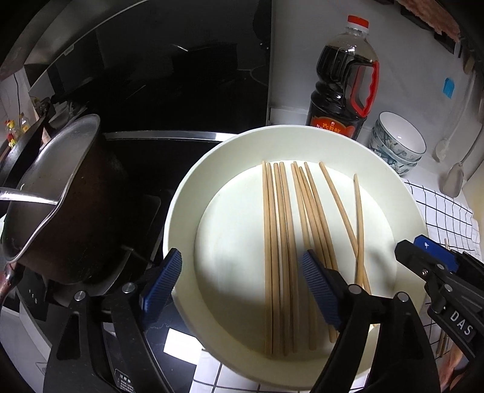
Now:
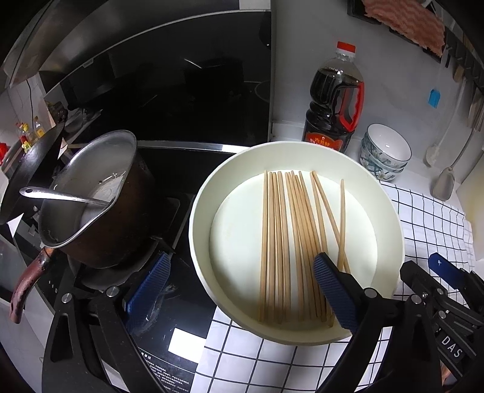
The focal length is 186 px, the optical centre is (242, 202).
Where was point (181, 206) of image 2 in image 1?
[162, 205]
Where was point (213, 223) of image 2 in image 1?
[200, 228]
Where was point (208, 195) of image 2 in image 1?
[192, 192]
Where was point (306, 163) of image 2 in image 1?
[312, 152]
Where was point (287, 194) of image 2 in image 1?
[292, 190]
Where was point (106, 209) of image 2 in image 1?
[53, 212]
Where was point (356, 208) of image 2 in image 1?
[372, 207]
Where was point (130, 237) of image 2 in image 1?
[93, 248]
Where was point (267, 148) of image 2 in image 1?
[267, 133]
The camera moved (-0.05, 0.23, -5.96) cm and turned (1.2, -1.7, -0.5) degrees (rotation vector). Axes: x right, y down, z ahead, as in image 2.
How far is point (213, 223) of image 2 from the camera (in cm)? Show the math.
Match in image 1: (200, 228)
Lens distortion: small
With the camera's turn undone = (200, 228) rotated by (-1.2, 1.7, 0.5) degrees = (205, 231)
Disparity in x = 205 − 213 = -8 px, too small to triangulate
Depth by eye ≈ 27.1 cm
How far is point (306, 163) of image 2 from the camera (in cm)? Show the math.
Match in image 1: (312, 152)
Lens distortion: too large to triangulate
Depth by eye ≈ 31.3 cm
